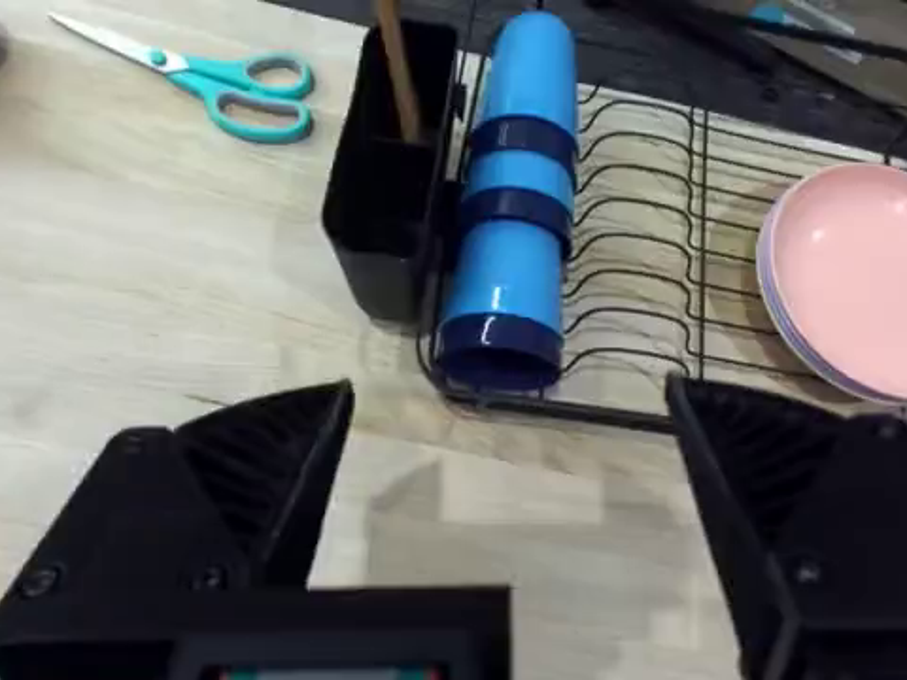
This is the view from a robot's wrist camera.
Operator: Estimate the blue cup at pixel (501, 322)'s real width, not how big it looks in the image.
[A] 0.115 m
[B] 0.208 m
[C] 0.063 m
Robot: C
